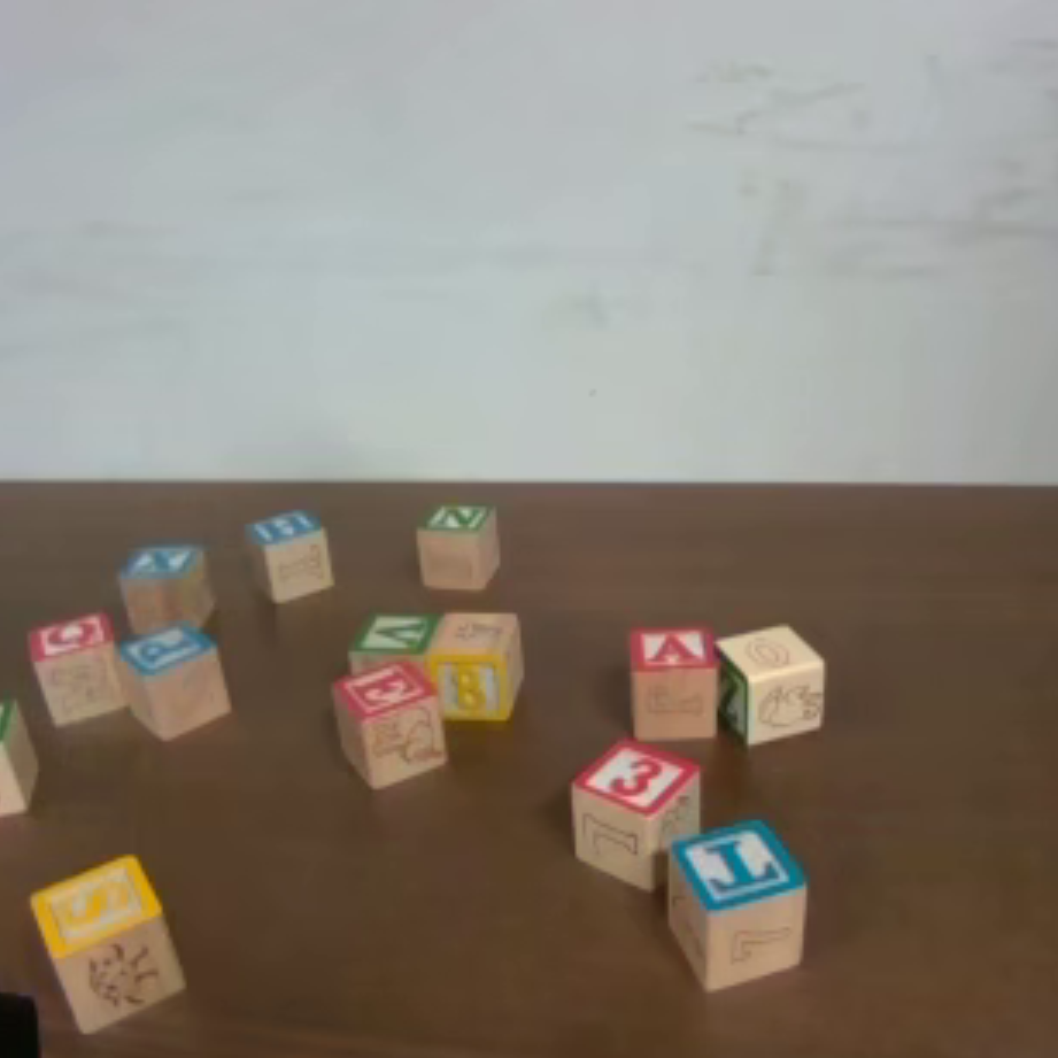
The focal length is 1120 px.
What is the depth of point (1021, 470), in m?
0.595
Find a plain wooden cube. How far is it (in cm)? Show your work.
Pixel: (105, 932)
Opposite edges: (82, 877), (136, 1008)
Size in pixels = sqrt((136 - 82)^2 + (1008 - 877)^2) = 142 px
Real size: about 4.0 cm
Depth = focal length * real size / size in pixels = 1120 * 4.0 / 142 = 31.5 cm
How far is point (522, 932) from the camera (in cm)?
33.6
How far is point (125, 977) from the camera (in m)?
0.311
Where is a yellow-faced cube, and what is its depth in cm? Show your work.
Pixel: (473, 659)
Opposite edges: (475, 615), (475, 718)
Size in pixels = 718 - 615 = 103 px
Real size: about 4.0 cm
Depth = focal length * real size / size in pixels = 1120 * 4.0 / 103 = 43.5 cm
